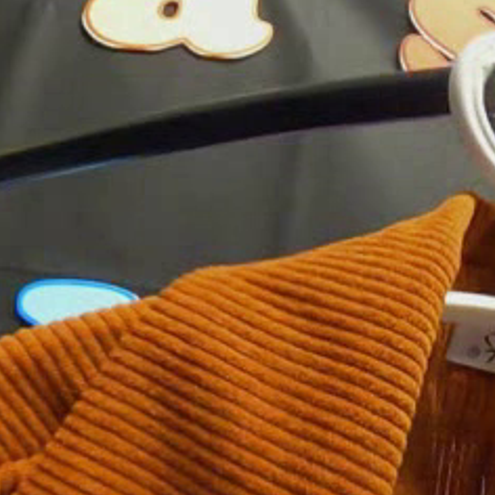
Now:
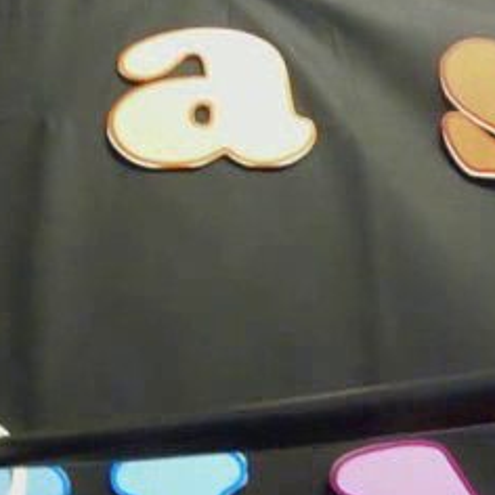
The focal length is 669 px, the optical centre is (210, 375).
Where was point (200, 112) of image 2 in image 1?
[169, 7]
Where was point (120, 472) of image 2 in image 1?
[26, 294]
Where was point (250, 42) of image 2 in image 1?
out of view
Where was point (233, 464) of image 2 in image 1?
[120, 302]
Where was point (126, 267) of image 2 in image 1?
[70, 127]
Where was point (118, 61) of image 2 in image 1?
out of view
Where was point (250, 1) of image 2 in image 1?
out of view
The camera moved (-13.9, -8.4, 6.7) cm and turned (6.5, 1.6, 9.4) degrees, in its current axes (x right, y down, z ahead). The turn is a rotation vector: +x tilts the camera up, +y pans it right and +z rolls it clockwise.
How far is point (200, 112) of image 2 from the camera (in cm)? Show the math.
Match in image 1: (169, 7)
Lens distortion: too large to triangulate
Depth by eye ≈ 71.0 cm
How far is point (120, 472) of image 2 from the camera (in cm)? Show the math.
Match in image 1: (26, 294)
Lens distortion: too large to triangulate
Depth by eye ≈ 59.8 cm
